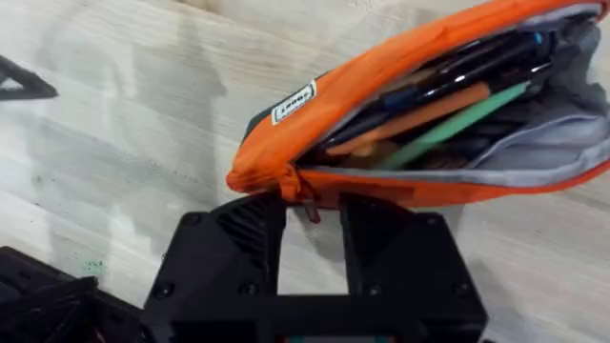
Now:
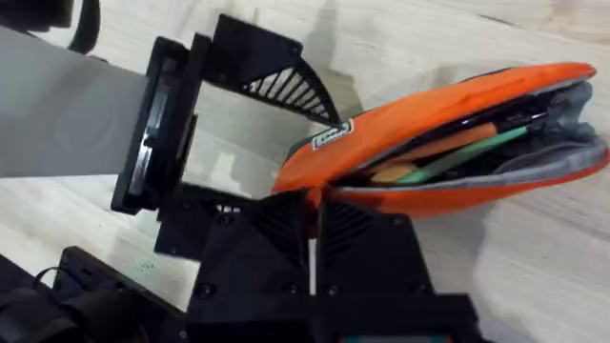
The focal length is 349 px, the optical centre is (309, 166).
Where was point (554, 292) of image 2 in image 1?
[545, 268]
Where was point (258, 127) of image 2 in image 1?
[207, 97]
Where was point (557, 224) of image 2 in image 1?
[552, 195]
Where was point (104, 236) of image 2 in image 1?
[39, 234]
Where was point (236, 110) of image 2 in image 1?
[178, 77]
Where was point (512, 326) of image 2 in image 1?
[500, 304]
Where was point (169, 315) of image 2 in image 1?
[125, 315]
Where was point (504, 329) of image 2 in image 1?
[492, 307]
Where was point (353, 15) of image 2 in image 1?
out of view
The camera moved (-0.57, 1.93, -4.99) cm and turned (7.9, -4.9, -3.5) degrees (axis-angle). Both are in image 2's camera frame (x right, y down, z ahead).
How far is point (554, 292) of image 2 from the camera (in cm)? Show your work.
Same point in image 1: (545, 268)
Lens distortion: small
Without the rotation = (545, 268) rotated by (-7.9, 4.9, 3.5) degrees = (598, 349)
Shift in y = 349 - 292 = 57 px
Pixels from centre = 349 - 166 = 183 px
Depth = (focal length * move down - pixels from centre * move ahead) / shift = (349 * 1.93 - 183 * (-4.99)) / 57 = (673.57 - (-913.17)) / 57 = 1586.74 / 57 = 27.8 cm
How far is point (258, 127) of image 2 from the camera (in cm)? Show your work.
Same point in image 1: (207, 97)
Lens distortion: small
Without the rotation = (207, 97) rotated by (-7.9, 4.9, 3.5) degrees = (243, 142)
Shift in x = 243 - 258 = -15 px
Pixels from centre = 243 - 309 = -66 px
Depth = (focal length * move right - pixels from centre * move ahead) / shift = (349 * (-0.57) - (-66) * (-4.99)) / (-15) = (-198.93 - 329.34) / (-15) = -528.27 / (-15) = 35.2 cm
